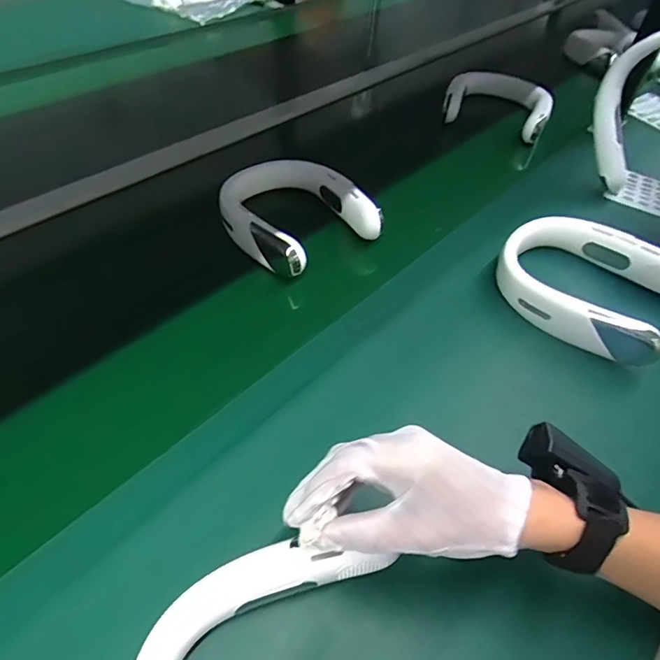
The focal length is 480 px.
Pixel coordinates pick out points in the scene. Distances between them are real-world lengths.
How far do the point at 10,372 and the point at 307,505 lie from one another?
3.597 feet

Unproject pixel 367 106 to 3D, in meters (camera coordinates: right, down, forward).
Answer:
(0.160, -0.958, 2.051)

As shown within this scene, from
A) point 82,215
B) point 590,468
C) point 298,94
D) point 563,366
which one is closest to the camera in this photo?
point 590,468

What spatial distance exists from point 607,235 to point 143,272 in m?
0.98

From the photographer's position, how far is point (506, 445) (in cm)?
67.9

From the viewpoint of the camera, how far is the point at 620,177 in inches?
31.16

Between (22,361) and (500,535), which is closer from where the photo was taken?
(500,535)

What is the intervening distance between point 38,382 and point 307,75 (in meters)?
1.13

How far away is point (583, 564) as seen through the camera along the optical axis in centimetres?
30.9

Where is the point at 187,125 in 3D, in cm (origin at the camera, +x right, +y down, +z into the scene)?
(-39.2, -56.4, 131.9)

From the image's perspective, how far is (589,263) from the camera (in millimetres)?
656

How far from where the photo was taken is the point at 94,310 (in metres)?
1.18

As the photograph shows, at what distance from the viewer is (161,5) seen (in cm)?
120.8

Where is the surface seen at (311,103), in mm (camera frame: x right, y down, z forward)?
(-54, -659, 1389)

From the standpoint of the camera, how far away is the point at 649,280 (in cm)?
62.1

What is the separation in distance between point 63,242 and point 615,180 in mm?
1121

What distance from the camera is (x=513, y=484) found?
0.31 meters

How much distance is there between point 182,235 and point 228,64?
46.3 cm

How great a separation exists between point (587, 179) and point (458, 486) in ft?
2.24

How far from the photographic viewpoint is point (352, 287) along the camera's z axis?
702 mm

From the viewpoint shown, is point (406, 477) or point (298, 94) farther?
point (298, 94)

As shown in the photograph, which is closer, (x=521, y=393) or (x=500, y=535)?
(x=500, y=535)

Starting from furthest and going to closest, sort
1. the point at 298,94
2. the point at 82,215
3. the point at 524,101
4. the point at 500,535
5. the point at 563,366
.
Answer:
the point at 298,94 > the point at 82,215 > the point at 524,101 > the point at 563,366 > the point at 500,535
